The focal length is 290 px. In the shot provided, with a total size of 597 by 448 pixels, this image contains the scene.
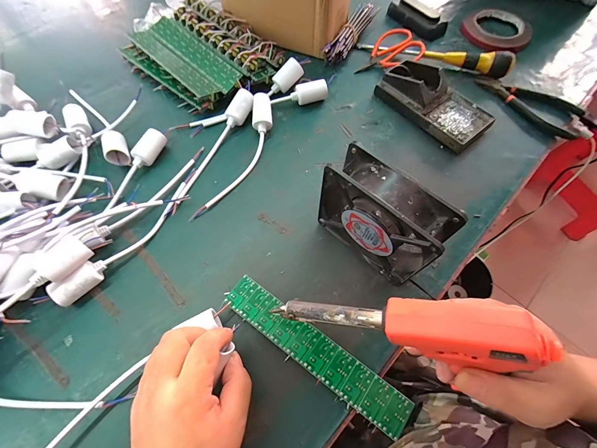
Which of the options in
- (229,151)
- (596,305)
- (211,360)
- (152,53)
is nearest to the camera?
(211,360)

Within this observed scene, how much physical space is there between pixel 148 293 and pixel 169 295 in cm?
2.5

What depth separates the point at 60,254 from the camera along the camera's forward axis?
0.288 m

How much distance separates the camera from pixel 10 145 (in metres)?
0.385

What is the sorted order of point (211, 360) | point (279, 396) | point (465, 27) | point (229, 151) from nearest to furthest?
point (211, 360)
point (279, 396)
point (229, 151)
point (465, 27)

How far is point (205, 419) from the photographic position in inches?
7.95

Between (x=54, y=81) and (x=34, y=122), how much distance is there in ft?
0.402

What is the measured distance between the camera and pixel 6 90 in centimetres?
39.9

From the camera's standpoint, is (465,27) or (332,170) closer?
(332,170)

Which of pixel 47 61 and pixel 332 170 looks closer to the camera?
pixel 332 170

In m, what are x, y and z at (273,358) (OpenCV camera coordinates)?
(-0.026, 0.139, 0.298)

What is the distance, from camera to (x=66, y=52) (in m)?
0.486

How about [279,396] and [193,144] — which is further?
[193,144]

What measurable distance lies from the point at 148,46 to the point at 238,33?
0.475 feet

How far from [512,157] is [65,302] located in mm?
564

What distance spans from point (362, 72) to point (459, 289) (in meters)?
0.856

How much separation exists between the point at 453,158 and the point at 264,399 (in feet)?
1.230

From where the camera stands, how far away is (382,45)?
48.8 cm

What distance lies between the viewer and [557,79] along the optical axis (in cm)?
44.5

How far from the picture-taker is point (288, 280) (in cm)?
32.6

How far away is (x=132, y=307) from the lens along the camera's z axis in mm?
315

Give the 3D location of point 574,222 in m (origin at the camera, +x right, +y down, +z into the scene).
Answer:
(1.069, -0.007, 1.116)

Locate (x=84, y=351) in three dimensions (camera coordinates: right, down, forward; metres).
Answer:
(-0.220, 0.130, 0.296)
